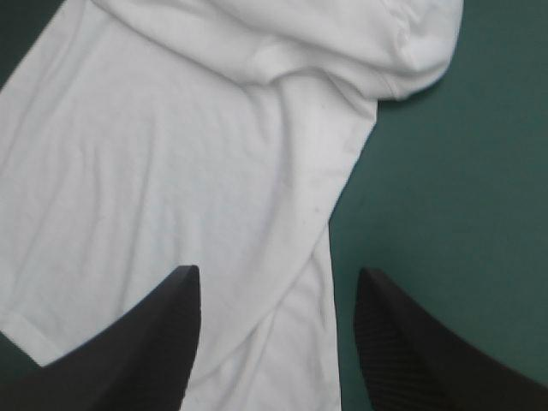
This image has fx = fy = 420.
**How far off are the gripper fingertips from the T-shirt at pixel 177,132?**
roughly 12.1 inches

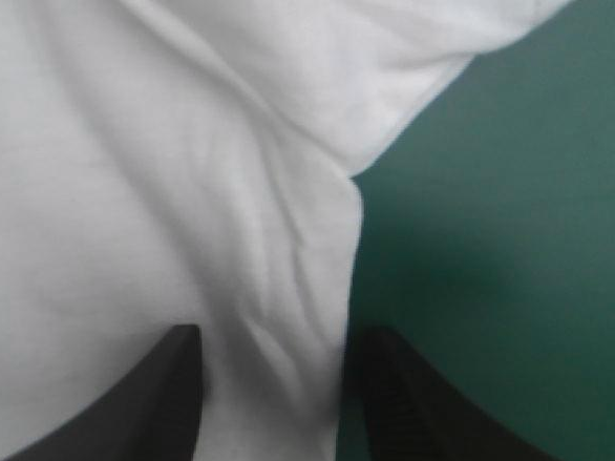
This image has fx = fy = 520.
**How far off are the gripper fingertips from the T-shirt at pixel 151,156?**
roughly 2.2 inches

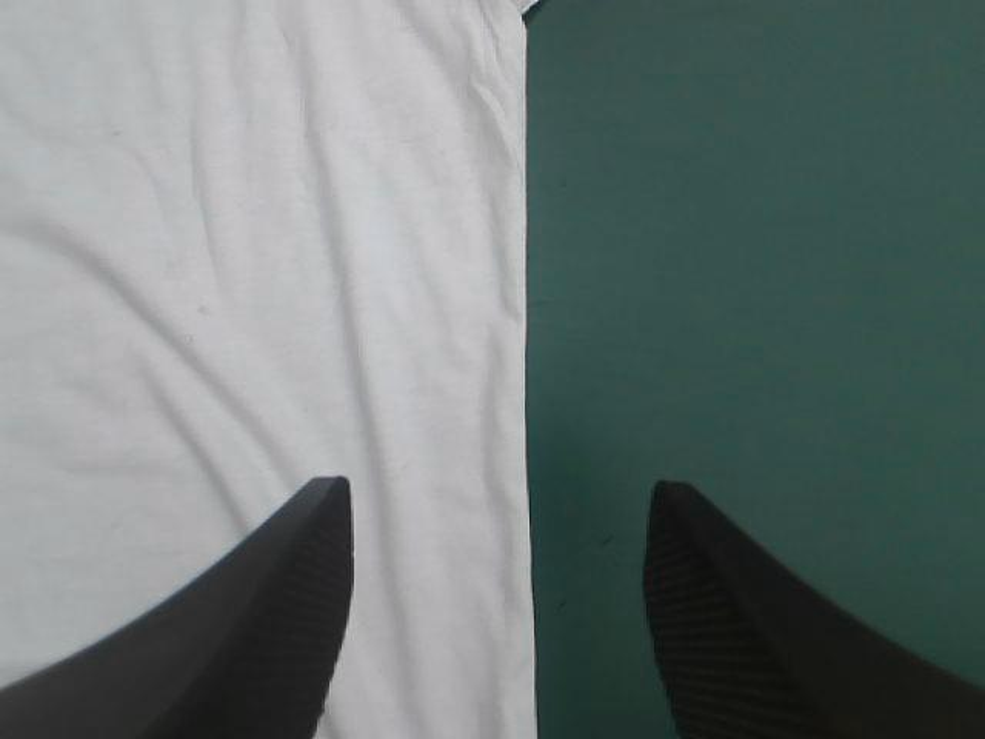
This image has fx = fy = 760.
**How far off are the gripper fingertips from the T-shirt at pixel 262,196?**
roughly 10.1 inches

